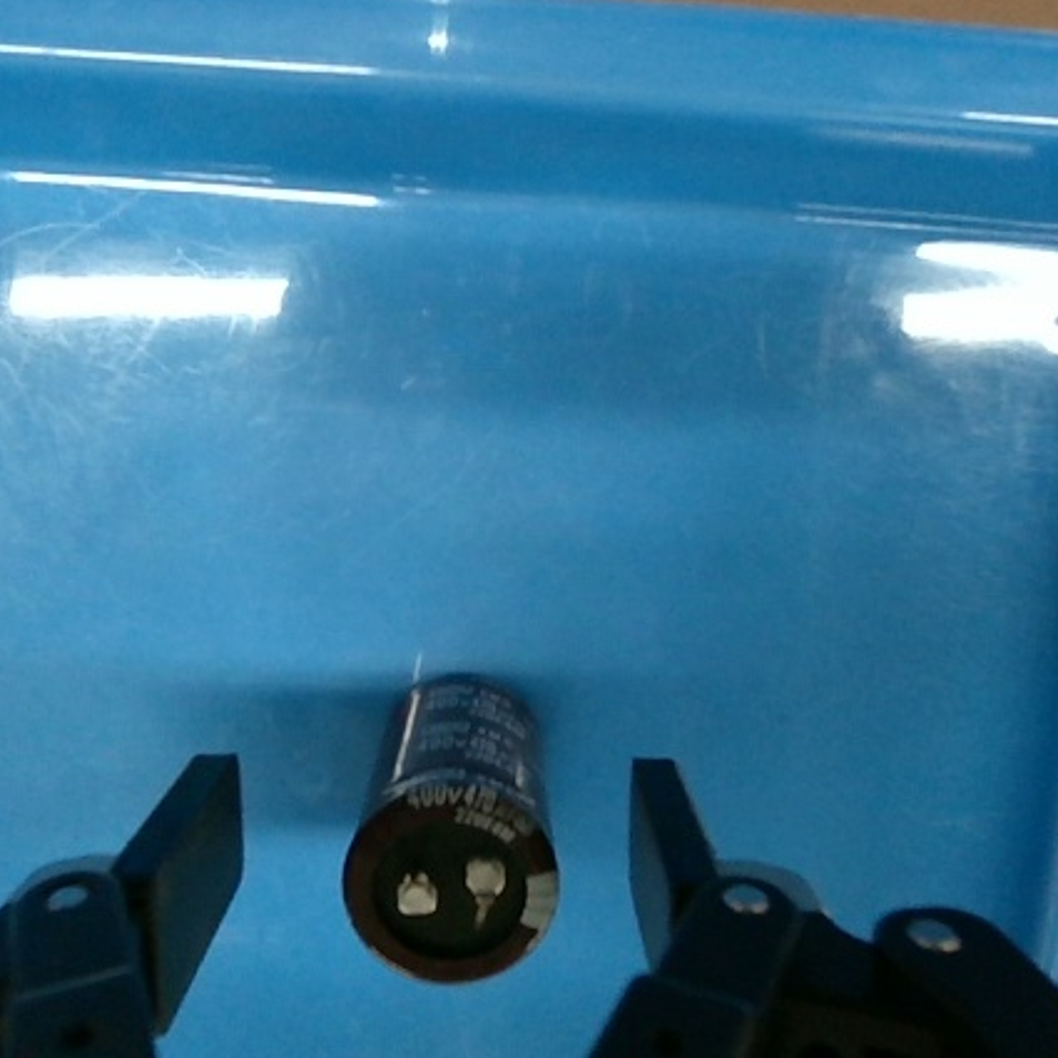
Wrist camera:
- Report the longest visible dimension of the capacitor.
a. 5 centimeters
b. 38 centimeters
c. 10 centimeters
d. 19 centimeters
- a
- The capacitor less wide than 3.9 centimeters?
a. No
b. Yes
- b
